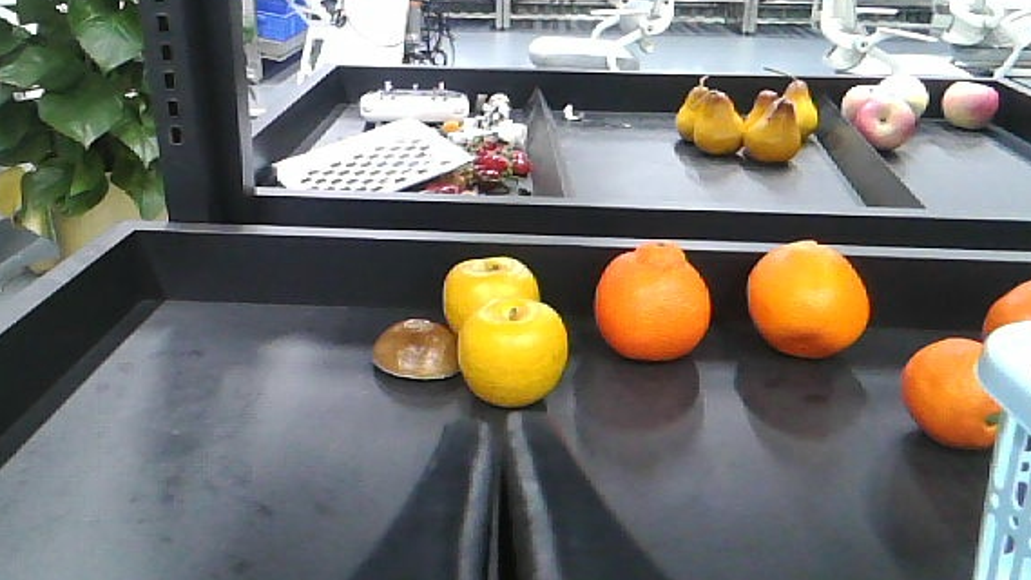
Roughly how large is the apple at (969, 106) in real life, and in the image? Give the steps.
True size ~ 7.3 cm
Edges: (967, 127), (973, 82)
Size in the image = sqrt((973 - 967)**2 + (127 - 82)**2) = 45 px
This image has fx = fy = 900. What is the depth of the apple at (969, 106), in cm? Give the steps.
Distance = focal length * true size / size in the image = 900 * 7.3 / 45 = 146.0 cm
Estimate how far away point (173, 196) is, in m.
0.904
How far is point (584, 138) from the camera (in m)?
1.451
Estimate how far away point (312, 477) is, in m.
0.617
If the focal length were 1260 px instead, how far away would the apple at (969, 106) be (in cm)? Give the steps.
Distance = focal length * true size / size in the image = 1260 * 7.3 / 45 = 204.4 cm
